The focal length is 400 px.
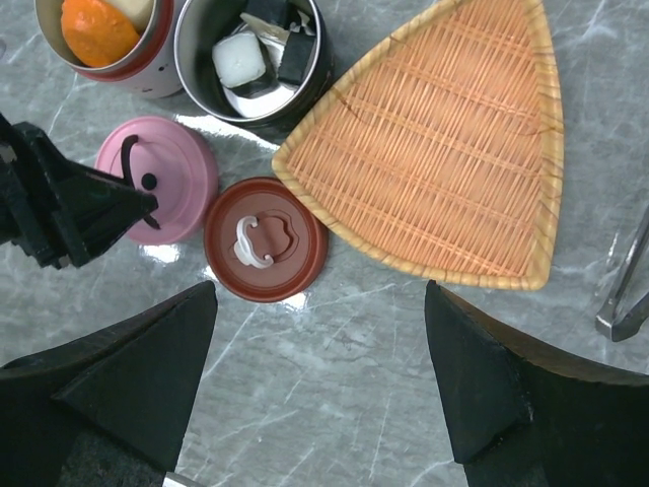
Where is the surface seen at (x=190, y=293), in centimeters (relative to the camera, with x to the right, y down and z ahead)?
(-4.6, 1.7, 12.8)

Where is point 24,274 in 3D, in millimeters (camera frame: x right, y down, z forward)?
(-338, 36, 434)

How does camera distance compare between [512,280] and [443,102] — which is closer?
[512,280]

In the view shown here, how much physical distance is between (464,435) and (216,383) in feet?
1.133

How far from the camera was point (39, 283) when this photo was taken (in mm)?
431

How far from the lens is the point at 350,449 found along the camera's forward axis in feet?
1.238

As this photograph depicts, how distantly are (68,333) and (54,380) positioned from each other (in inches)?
17.47

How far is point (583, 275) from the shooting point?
0.326m

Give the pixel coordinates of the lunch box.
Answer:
(203, 47)

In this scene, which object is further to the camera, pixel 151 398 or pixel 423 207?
pixel 423 207

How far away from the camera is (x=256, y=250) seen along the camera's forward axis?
357mm

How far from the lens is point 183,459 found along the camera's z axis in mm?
414

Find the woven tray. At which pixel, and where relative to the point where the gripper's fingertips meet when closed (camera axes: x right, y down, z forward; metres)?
[435, 153], offset (0.092, -0.092, 0.185)

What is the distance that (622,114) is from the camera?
12.23 inches

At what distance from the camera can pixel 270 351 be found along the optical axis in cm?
38.5

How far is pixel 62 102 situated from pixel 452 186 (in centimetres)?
39.8

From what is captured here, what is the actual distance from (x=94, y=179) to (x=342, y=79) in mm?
197

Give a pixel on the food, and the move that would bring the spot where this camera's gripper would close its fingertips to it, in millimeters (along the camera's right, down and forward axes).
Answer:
(96, 30), offset (-166, -172, 138)

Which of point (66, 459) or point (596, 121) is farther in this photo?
point (596, 121)

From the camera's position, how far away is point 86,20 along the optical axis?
285 mm
